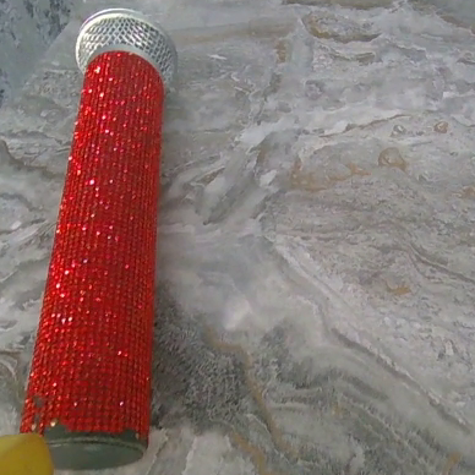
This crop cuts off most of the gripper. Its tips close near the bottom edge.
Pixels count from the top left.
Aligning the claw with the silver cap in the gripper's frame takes 3in to the left and 3in up.
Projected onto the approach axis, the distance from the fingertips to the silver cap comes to 8in.
